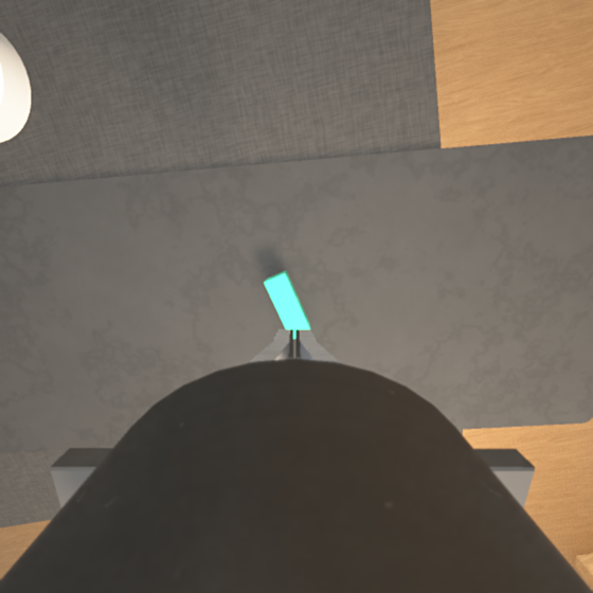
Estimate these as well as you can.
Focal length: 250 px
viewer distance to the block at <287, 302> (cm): 22.5
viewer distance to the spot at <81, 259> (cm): 23.8
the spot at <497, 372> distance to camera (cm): 26.0
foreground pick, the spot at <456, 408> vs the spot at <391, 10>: spot at <391, 10>
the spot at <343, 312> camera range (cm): 24.7
